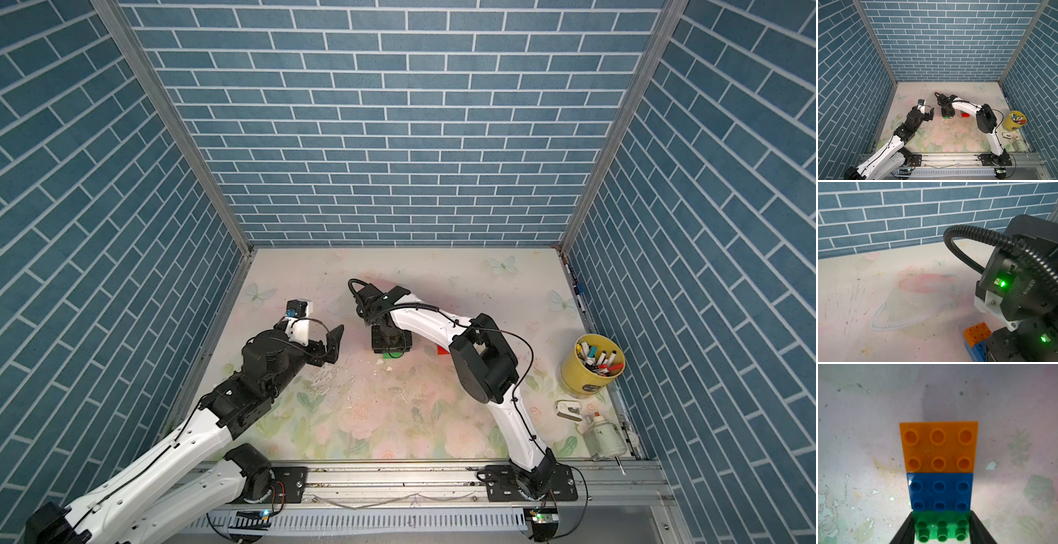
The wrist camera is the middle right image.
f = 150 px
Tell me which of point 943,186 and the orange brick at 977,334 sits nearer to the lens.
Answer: the orange brick at 977,334
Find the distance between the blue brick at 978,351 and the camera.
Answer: 269 mm
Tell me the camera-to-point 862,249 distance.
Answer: 536 mm
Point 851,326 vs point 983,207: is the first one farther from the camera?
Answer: nope
